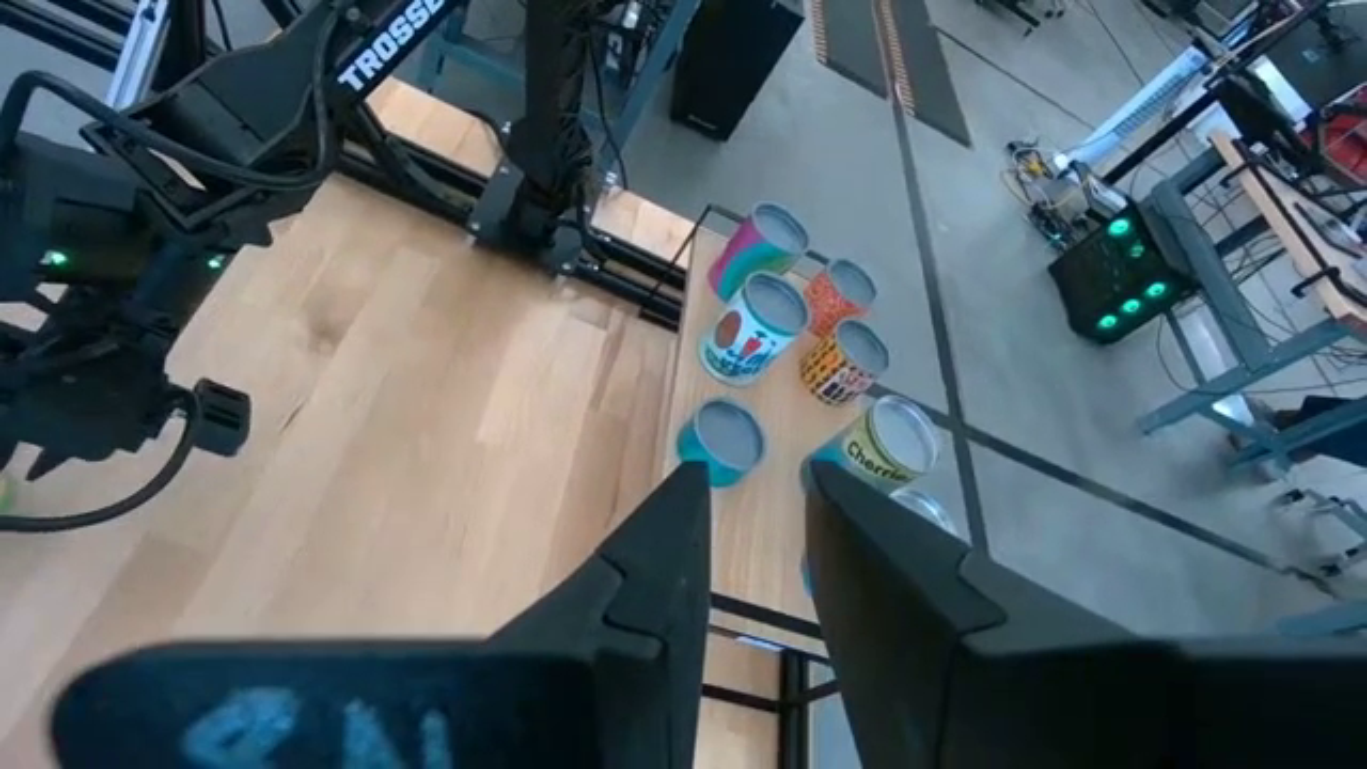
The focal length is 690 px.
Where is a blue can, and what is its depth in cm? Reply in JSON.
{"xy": [718, 434], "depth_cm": 52.9}
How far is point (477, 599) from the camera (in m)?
0.557
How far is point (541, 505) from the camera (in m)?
0.630
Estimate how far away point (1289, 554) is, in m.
3.197
